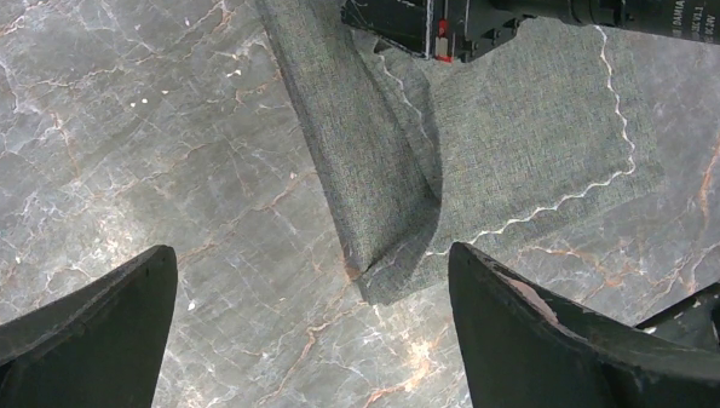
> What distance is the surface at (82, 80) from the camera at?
Roughly 30.0 cm.
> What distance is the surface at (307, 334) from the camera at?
Roughly 35.1 cm.
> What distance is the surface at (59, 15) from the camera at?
Roughly 29.4 cm.
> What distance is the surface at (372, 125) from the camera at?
Roughly 34.8 cm.
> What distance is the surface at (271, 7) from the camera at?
Roughly 32.3 cm.
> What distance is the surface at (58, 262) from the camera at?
Roughly 30.3 cm.
